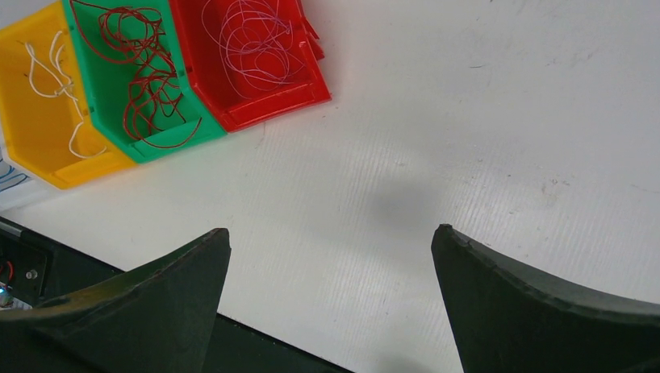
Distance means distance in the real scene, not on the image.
The Euclidean distance from point (x=86, y=142) to point (x=436, y=21) measures 45.6 cm.
Point (x=217, y=254) appears at a camera distance of 13.1 cm.
Point (x=191, y=279) is at a depth of 10.8 cm.
The 3D distance between point (x=217, y=254) and point (x=101, y=279) comes to 44.3 cm.
Point (x=176, y=228) and point (x=423, y=309) are 30.9 cm apart.
The image puts point (x=101, y=279) at a depth of 46.9 cm.
Seen from the camera, point (x=176, y=228) lies at a depth of 43.5 cm.
The distance from the camera to point (x=436, y=21) comes out to 34.8 cm.
